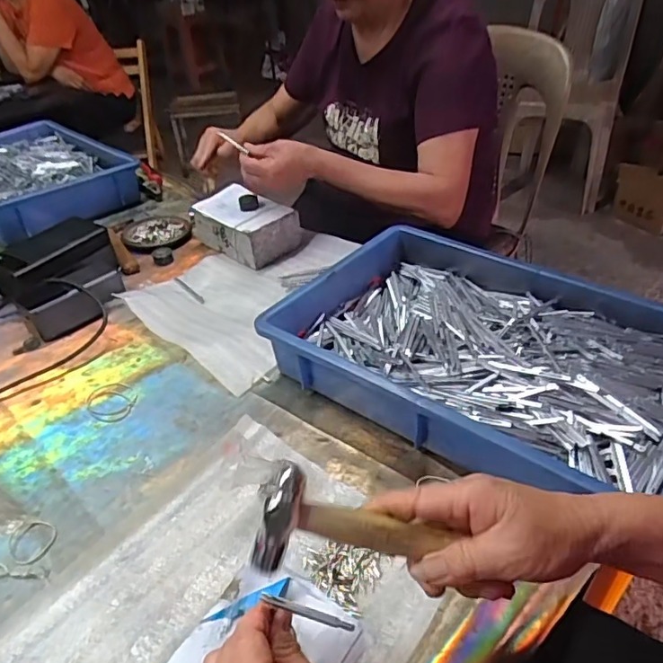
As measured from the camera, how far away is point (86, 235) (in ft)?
2.564

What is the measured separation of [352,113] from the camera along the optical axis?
0.961 metres

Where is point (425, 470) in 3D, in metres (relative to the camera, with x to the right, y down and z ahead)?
(0.091, 0.134, 0.508)

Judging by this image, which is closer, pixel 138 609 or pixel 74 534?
pixel 138 609

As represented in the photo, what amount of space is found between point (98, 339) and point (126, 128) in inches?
68.00

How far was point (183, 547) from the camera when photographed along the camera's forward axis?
449mm

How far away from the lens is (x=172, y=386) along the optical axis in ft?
2.058

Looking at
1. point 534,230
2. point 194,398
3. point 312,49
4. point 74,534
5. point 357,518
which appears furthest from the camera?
point 534,230

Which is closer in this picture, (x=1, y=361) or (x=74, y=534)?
(x=74, y=534)

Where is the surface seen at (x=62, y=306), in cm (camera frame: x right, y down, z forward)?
(-34.1, -2.9, 69.8)

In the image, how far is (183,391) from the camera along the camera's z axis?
61.9 centimetres

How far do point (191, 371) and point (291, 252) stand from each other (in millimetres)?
290

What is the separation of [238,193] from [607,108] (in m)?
1.346

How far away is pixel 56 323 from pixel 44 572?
0.349 meters

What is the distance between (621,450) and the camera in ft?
1.506

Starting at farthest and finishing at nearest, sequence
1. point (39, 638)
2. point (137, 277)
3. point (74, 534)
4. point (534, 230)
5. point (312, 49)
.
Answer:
point (534, 230)
point (312, 49)
point (137, 277)
point (74, 534)
point (39, 638)

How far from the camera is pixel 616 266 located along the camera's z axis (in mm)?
1611

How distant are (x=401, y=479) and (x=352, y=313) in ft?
0.791

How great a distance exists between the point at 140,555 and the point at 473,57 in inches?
30.90

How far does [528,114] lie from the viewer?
173.7 centimetres

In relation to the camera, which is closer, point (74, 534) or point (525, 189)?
point (74, 534)

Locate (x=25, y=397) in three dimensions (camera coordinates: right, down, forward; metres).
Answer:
(-0.345, 0.076, 0.615)

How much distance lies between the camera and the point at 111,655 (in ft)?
1.235
